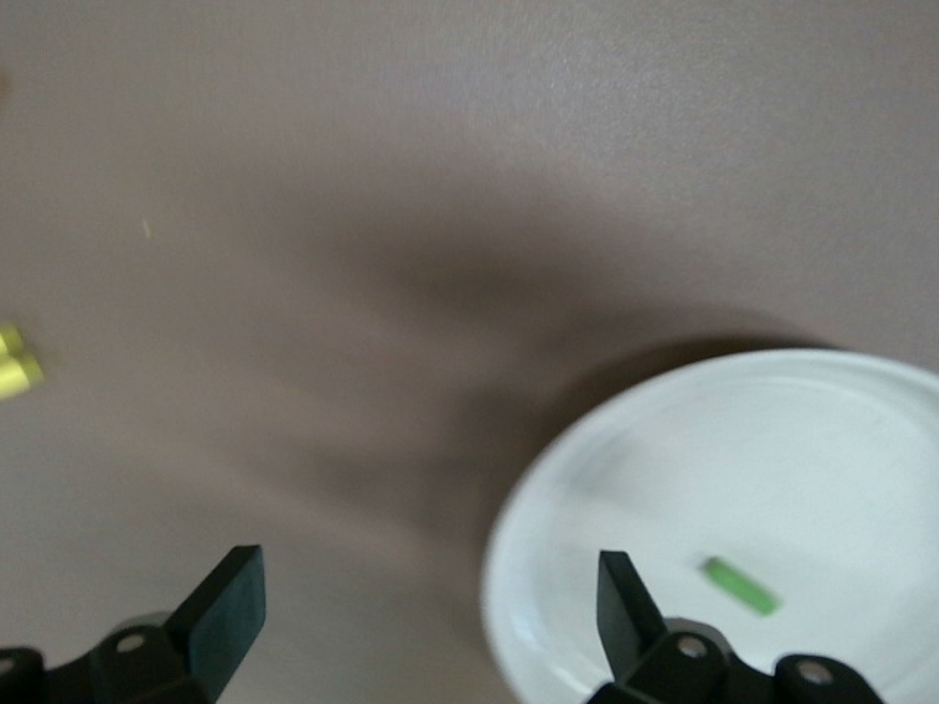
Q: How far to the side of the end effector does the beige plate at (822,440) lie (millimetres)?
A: 137 right
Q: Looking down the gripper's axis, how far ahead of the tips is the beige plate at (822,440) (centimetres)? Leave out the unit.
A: 4.0
